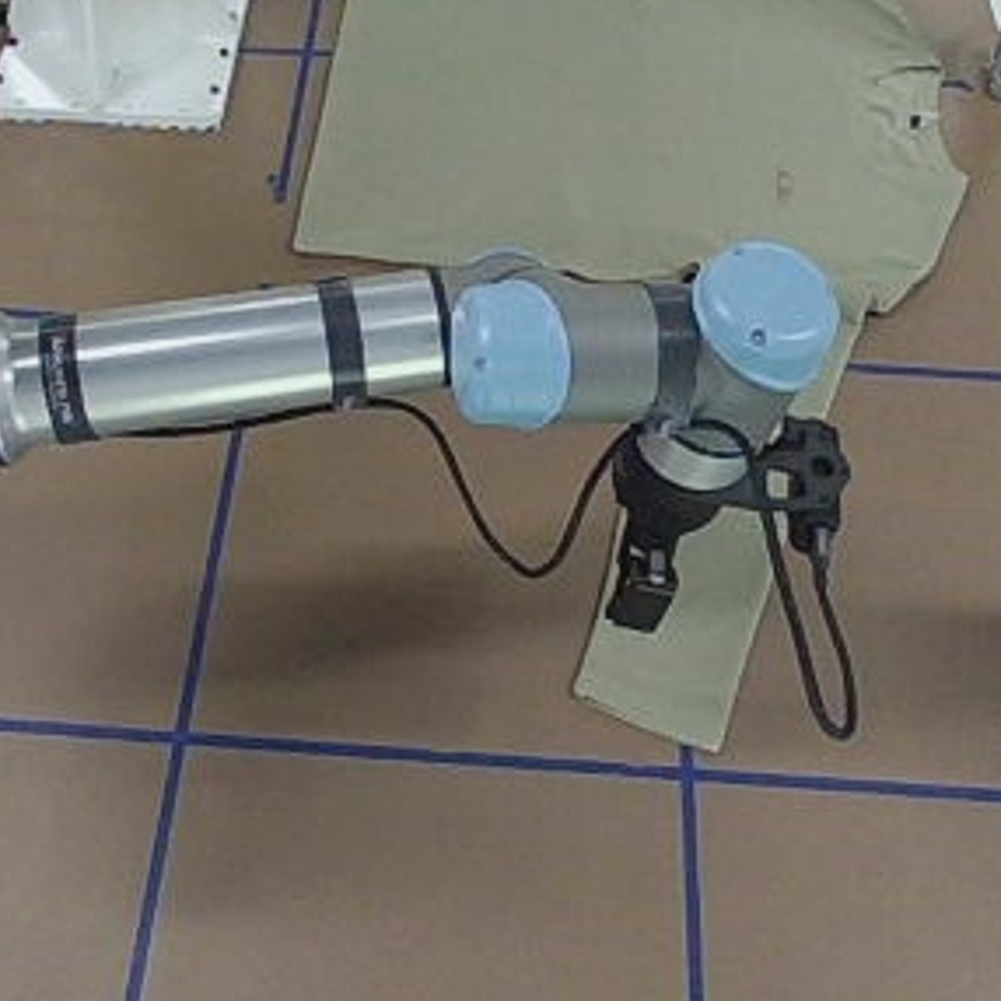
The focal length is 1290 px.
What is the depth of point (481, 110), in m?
1.428
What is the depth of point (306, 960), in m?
0.929
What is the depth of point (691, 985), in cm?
92.0
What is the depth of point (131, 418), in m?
0.758
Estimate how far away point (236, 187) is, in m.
1.359
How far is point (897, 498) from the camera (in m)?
1.149
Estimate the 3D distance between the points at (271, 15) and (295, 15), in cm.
2.9
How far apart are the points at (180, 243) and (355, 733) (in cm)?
54.3
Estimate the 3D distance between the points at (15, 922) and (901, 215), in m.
1.049
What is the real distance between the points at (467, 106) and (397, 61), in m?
0.109
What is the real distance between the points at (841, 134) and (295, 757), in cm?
88.0
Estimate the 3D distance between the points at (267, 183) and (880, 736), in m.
0.793
